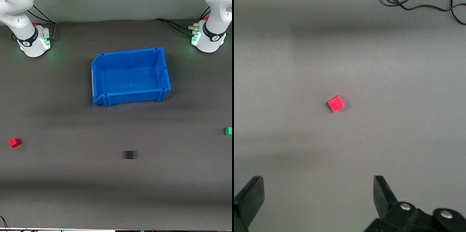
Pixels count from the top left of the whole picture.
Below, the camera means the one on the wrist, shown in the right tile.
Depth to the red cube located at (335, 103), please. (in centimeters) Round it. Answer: 56 centimeters
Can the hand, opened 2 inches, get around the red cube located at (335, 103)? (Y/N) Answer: Y
